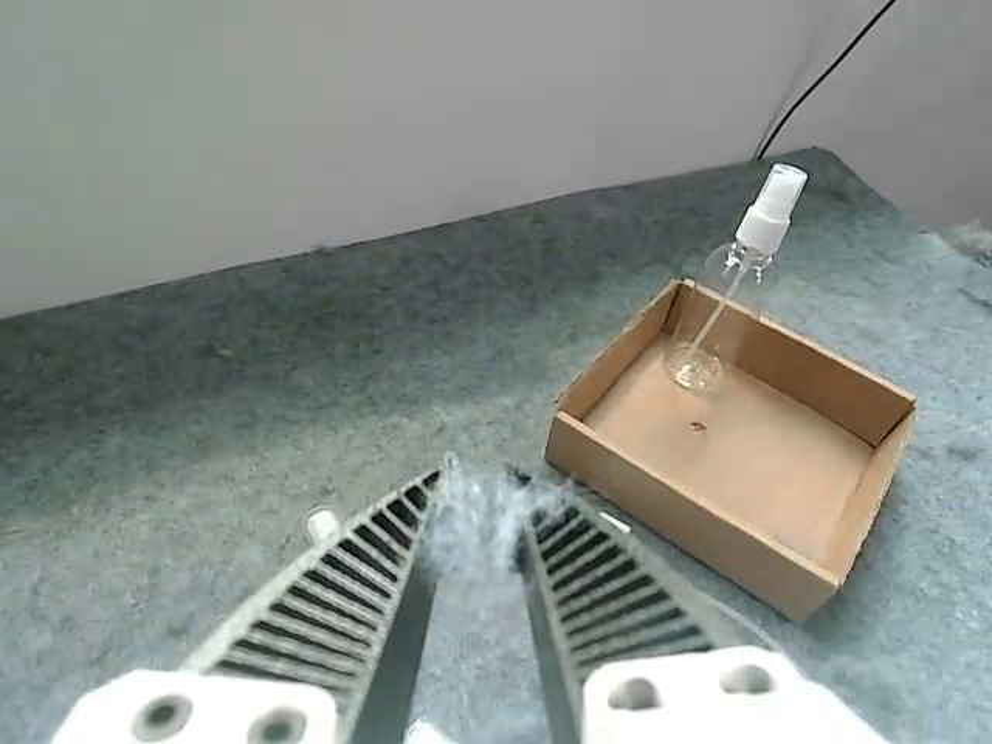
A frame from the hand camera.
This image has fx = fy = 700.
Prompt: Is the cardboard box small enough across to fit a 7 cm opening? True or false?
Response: False.

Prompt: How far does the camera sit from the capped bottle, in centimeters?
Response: About 37.3 cm.

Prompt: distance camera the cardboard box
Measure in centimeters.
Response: About 34.8 cm.

